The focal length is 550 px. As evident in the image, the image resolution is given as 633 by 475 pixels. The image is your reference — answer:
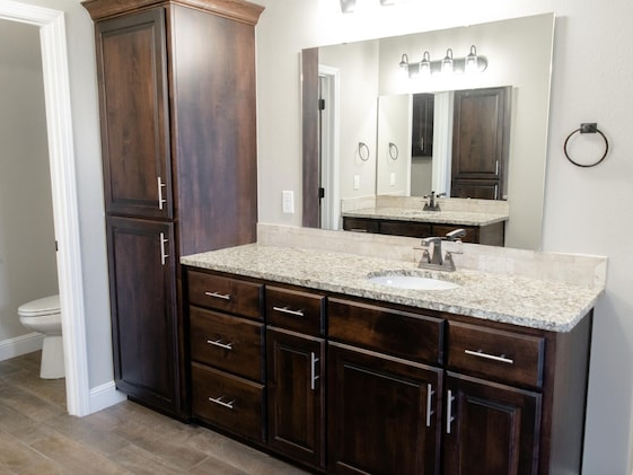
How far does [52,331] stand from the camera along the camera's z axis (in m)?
3.30

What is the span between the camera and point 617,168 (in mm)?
1999

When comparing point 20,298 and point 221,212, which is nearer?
point 221,212

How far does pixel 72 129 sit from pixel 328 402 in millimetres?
1816

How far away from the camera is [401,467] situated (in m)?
2.02

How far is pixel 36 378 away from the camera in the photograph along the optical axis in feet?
11.0

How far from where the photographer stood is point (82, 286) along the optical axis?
111 inches

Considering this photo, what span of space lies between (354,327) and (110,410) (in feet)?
5.44

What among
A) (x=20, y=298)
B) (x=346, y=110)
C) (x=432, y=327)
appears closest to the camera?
(x=432, y=327)

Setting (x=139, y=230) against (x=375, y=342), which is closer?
(x=375, y=342)

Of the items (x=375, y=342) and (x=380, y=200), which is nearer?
(x=375, y=342)

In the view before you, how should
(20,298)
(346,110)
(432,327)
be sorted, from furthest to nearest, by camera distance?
1. (20,298)
2. (346,110)
3. (432,327)

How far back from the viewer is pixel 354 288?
2057 mm

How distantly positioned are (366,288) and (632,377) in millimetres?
1028

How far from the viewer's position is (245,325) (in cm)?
243

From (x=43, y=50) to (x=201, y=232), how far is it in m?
1.15

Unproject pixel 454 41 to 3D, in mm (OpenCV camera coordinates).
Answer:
(575, -821, 2300)

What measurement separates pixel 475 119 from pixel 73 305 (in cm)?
215

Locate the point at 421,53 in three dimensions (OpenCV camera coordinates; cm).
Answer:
(46, -80, 239)

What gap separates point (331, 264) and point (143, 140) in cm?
110

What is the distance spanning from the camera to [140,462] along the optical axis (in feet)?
8.07

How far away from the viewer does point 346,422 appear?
7.06 ft

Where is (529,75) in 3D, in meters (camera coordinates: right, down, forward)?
(0.83, -0.63, 2.14)
